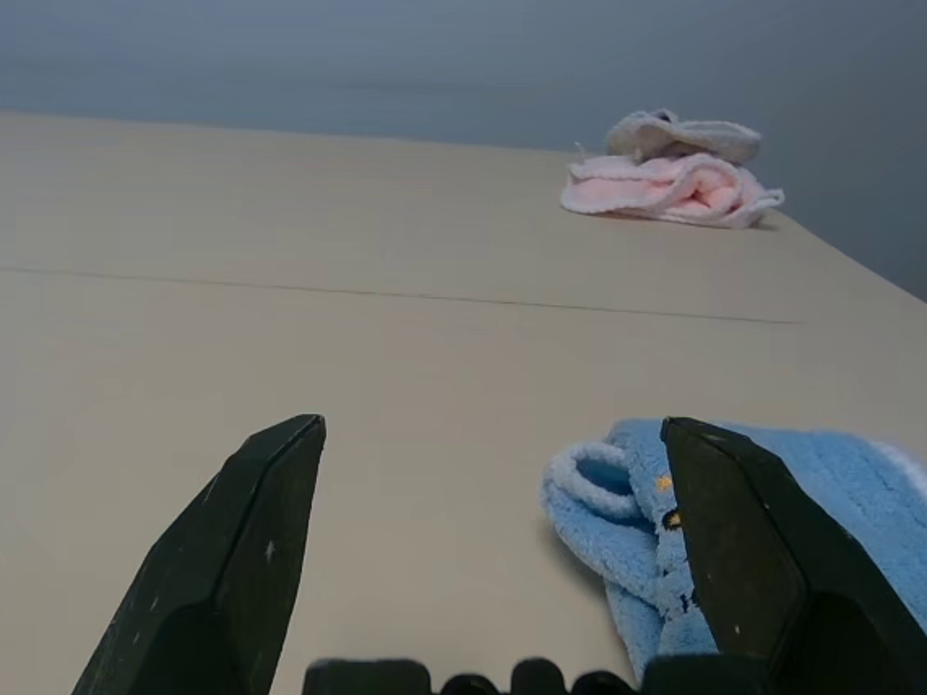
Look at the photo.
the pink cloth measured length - 0.211 m
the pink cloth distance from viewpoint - 0.650 m
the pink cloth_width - 0.062 m
